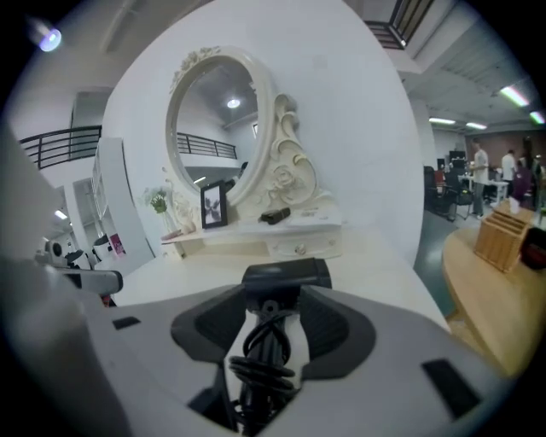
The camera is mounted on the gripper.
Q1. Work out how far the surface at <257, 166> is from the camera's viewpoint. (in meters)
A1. 0.35 meters.

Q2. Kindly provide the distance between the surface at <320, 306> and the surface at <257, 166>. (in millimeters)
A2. 354 millimeters.

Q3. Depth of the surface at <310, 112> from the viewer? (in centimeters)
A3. 28 centimeters.

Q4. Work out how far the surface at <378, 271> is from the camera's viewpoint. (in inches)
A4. 7 inches.

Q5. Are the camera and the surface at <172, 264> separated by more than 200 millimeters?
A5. Yep.

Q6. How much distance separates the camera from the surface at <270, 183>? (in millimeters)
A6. 365 millimeters.

